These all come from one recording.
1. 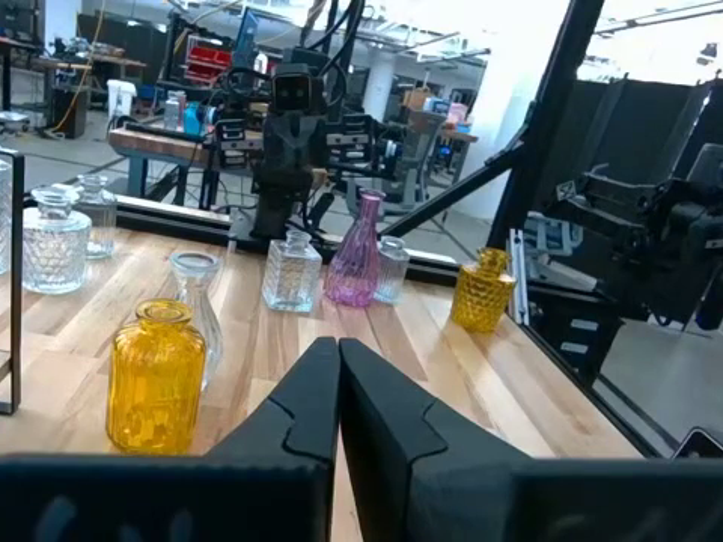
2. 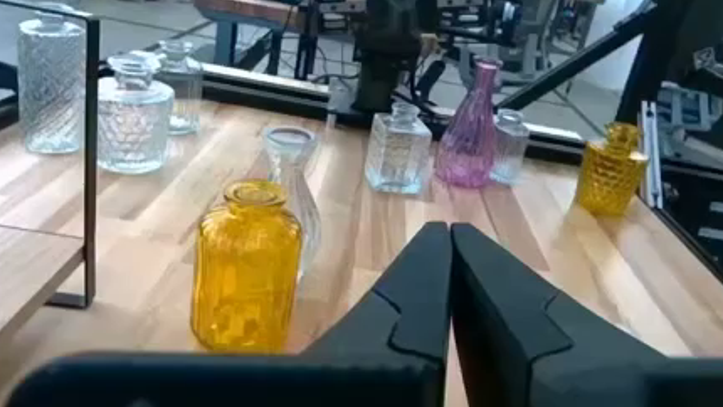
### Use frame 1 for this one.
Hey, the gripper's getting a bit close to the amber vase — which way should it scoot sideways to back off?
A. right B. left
A

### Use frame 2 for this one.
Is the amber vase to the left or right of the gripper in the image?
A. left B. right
A

